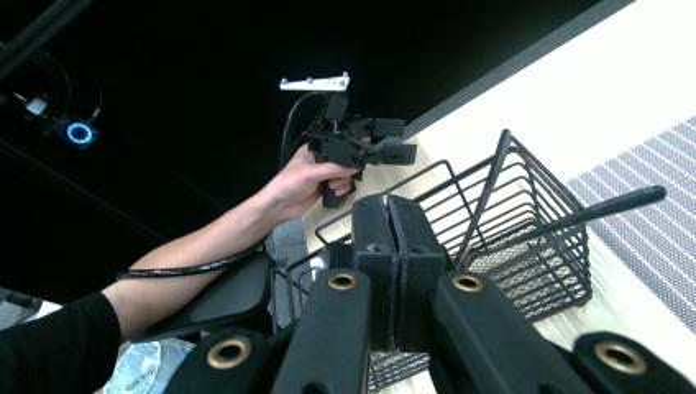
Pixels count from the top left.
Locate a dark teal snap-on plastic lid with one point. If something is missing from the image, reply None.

None

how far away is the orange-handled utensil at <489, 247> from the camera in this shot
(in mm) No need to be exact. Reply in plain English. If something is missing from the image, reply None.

None

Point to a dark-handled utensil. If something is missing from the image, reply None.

<613, 204>

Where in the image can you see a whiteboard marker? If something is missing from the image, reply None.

None

